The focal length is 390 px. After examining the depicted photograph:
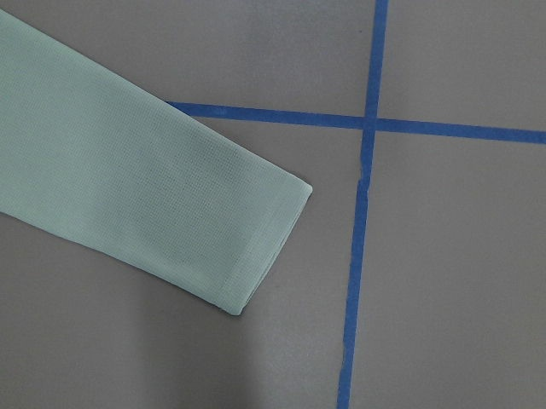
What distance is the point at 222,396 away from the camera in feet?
1.086

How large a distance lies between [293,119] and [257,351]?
194mm

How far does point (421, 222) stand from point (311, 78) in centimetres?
14.7

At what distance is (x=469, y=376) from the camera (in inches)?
12.91

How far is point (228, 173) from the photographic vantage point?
0.322 meters

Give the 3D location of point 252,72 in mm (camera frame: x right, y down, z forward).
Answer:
(-17, -105, 318)

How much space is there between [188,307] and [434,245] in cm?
21.0

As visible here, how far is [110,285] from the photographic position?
1.087 feet

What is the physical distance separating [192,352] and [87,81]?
0.785 feet

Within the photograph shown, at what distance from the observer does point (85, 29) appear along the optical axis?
1.045ft

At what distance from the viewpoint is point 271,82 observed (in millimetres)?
318

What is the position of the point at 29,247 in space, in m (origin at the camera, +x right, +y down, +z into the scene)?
(-0.205, 0.037, 0.329)

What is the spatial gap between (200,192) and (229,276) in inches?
2.87

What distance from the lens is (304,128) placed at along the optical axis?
12.60 inches

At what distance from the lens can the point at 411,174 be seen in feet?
1.054

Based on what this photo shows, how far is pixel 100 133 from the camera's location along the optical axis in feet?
1.059

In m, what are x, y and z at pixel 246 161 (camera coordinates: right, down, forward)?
(-0.023, -0.034, 0.322)
